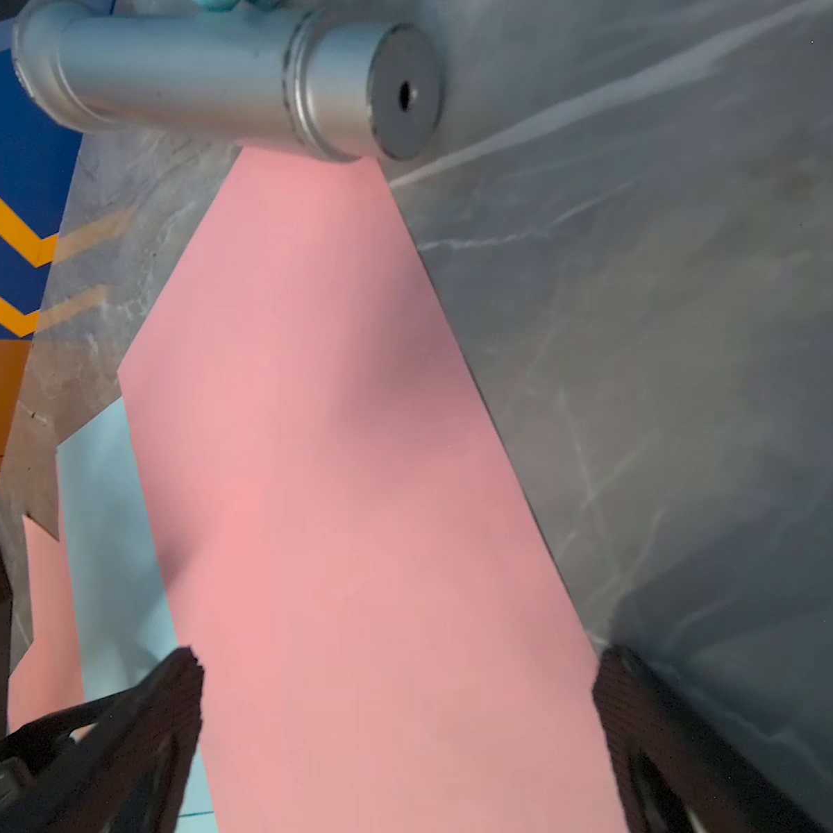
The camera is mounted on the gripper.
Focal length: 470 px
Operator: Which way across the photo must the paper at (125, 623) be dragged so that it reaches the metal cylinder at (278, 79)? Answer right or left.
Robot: Right
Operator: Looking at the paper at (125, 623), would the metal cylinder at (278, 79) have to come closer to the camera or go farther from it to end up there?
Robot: Farther
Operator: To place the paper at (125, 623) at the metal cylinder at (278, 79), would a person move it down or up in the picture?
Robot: Up
